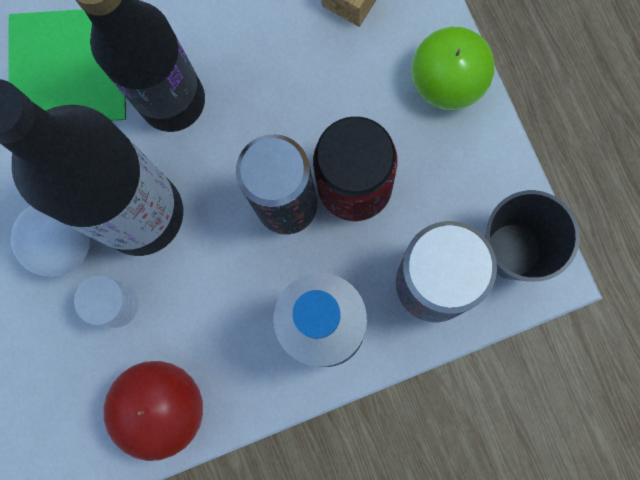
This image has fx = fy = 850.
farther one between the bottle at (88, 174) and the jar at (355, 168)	jar
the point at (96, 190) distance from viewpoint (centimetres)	53.5
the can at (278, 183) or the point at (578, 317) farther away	point at (578, 317)
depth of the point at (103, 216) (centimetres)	56.7
